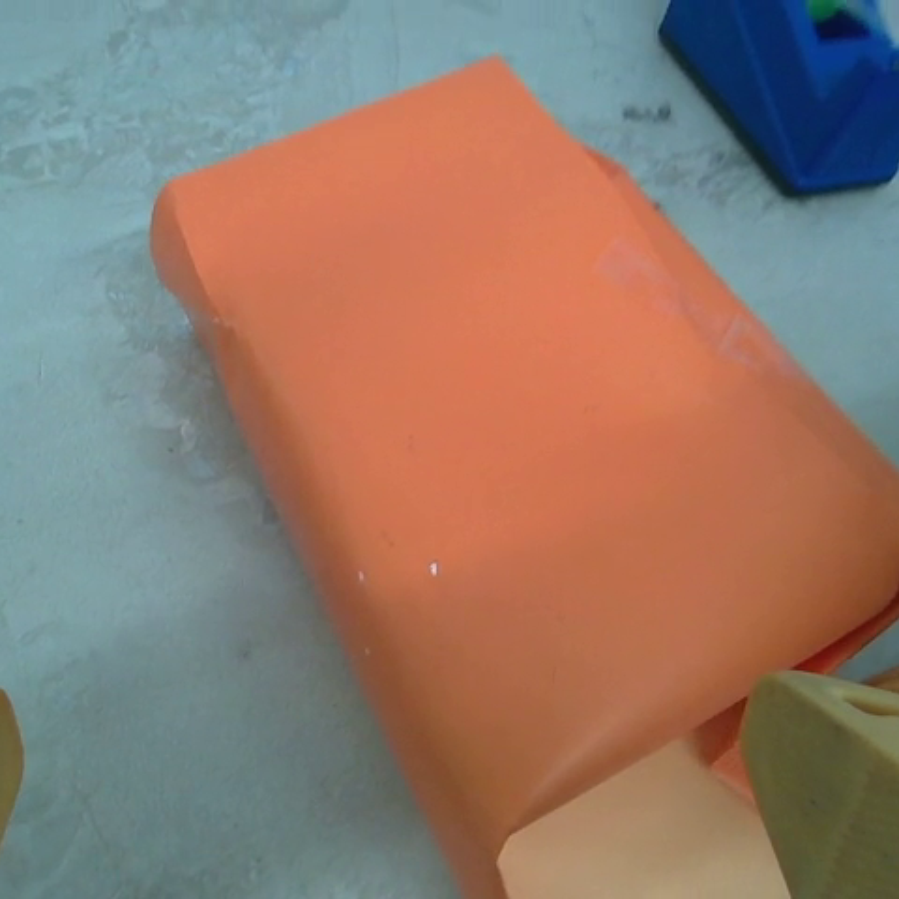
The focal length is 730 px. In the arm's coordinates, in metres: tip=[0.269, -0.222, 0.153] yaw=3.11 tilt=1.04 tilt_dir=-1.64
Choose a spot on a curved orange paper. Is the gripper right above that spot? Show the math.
Curved orange paper: pixel (575, 506)
Where the gripper would land: (337, 828)
Error right in the picture: about 0.054 m
Error up in the picture: about 0.065 m
Picture right, in the arm's axes = (cos(yaw), sin(yaw)) = (cos(3.11), sin(3.11)) = (-1.000, 0.032)
Picture up, in the arm's axes = (-sin(yaw), cos(yaw)) = (-0.032, -1.000)
Move = error right * picture right + error up * picture up = 0.054 * (-1.000, 0.032) + 0.065 * (-0.032, -1.000) = (-0.056, -0.063) m
Goal = tip + move = (0.269, -0.222) + (-0.056, -0.063) = (0.213, -0.285) m
Distance to move = sqrt((-0.056)^2 + (-0.063)^2) = 0.084 m
Lined up (within 0.02 m)? 0.084 >= 0.02, so no
